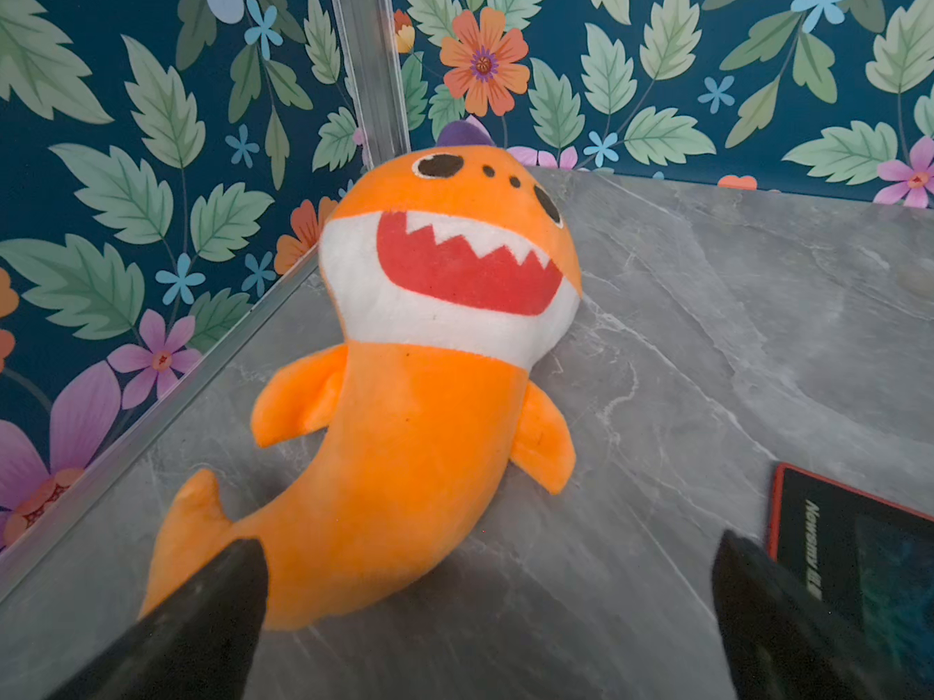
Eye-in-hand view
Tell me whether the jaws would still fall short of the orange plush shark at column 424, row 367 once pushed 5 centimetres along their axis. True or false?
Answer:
true
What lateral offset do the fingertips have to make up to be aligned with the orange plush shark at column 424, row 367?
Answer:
That's 3.1 centimetres left.
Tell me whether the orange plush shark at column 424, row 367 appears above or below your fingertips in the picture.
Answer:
In the picture, the orange plush shark at column 424, row 367 is above the fingertips.
